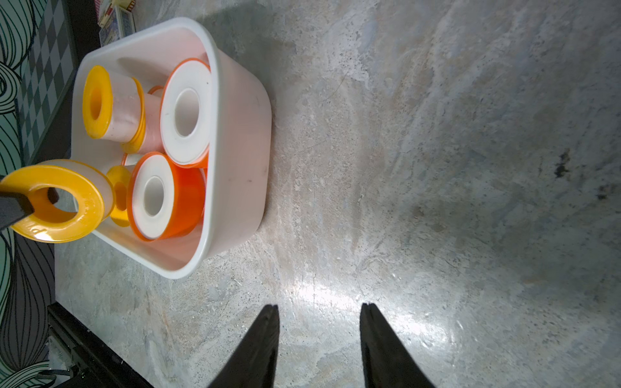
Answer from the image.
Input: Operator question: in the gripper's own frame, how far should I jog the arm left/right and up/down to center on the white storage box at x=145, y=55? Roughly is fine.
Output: Left: 6 inches, up: 4 inches.
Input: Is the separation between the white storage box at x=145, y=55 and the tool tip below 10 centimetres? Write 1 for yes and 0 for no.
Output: 0
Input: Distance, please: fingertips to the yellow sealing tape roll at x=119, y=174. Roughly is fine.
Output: About 9 inches.
